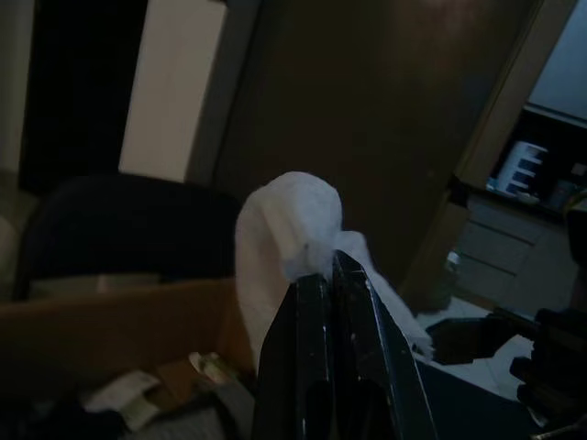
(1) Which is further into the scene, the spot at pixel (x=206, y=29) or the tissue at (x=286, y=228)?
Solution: The more distant is the spot at pixel (x=206, y=29).
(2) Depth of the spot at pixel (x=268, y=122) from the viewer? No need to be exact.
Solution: 81 cm, roughly.
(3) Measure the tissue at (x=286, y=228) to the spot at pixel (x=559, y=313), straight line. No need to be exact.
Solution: Looks like 20 cm.
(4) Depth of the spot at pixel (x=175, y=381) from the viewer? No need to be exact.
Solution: The spot at pixel (x=175, y=381) sits about 59 cm away.
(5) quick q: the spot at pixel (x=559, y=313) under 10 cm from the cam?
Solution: no
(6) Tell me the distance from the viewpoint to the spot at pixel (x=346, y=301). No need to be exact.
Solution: The spot at pixel (x=346, y=301) sits about 8 cm away.
